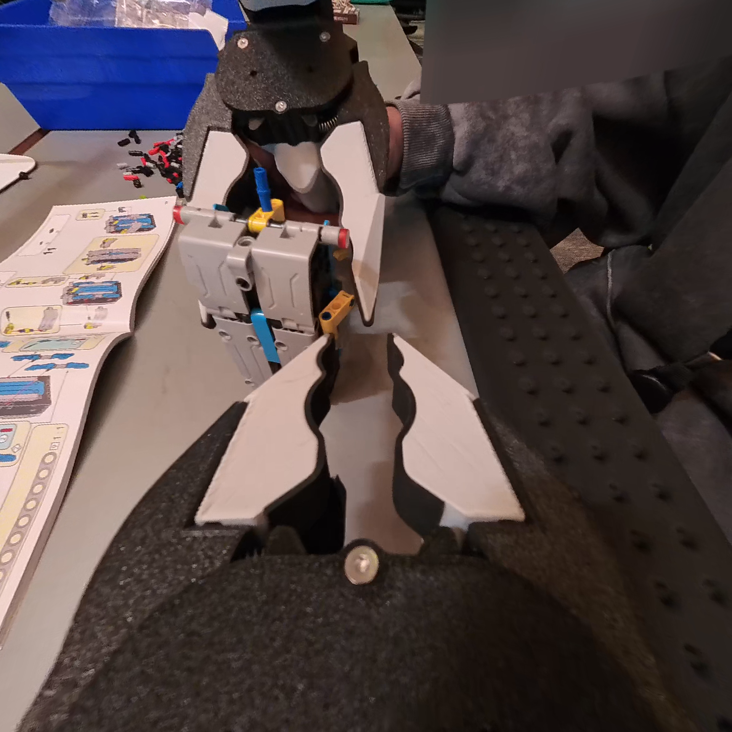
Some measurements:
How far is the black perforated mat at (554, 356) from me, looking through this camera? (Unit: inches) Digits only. 8.3
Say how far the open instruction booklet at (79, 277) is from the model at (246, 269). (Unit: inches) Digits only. 9.1
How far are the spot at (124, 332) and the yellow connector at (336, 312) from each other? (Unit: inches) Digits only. 7.5
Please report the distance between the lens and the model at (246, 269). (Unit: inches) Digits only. 4.9
